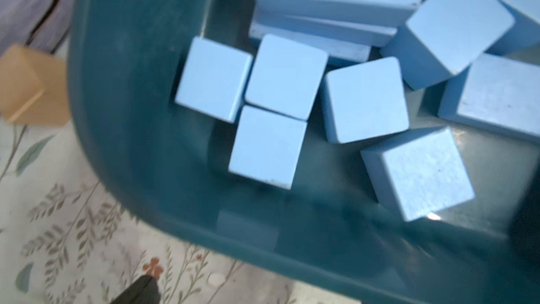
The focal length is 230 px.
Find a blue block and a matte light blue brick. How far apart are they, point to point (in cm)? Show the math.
Blue block: pixel (461, 18), depth ≈ 9.2 cm
Matte light blue brick: pixel (363, 102), depth ≈ 9.8 cm
Gap in the image plane ≈ 4.8 cm
Depth gap = 9.8 - 9.2 = 0.6 cm
Straight-line distance = √(gap in the image plane² + depth gap²) = √(4.8² + 0.6²) = 4.8 cm
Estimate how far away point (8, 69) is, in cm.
11.2
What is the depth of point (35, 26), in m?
0.115
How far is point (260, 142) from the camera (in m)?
0.105
